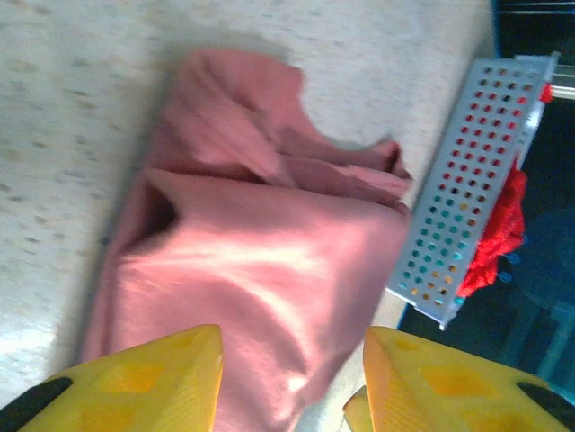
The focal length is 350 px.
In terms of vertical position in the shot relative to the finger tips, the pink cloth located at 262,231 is further up.
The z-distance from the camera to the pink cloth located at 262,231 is 5.9 in.
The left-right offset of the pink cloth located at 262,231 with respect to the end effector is 0.5 in to the left.
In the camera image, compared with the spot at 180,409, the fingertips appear higher.
